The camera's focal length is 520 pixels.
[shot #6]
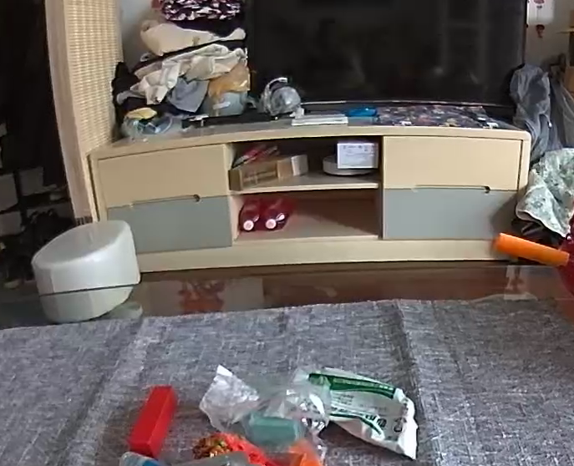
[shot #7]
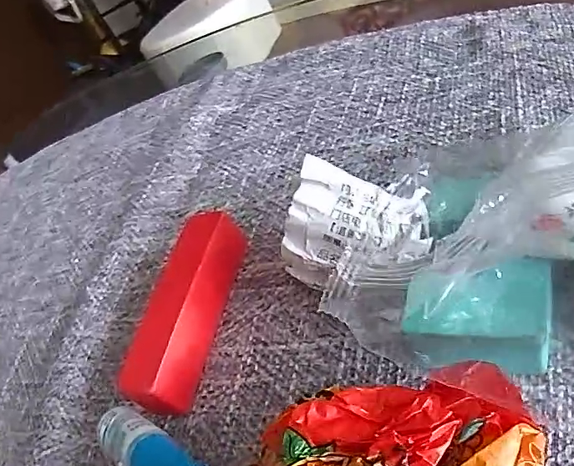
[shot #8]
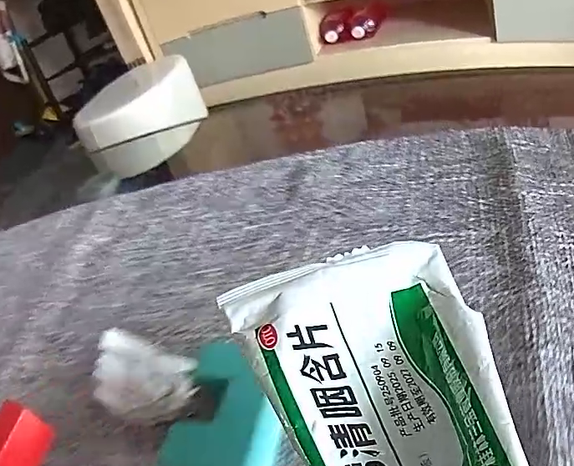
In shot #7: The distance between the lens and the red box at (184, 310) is 0.18 m.
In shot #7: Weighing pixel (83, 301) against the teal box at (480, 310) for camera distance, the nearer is the teal box at (480, 310).
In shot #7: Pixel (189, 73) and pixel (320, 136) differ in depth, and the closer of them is pixel (320, 136).
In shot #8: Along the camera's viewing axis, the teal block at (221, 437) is 0.18 m out.
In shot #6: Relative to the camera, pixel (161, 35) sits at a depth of 1.84 m.
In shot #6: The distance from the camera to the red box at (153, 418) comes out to 0.40 m.
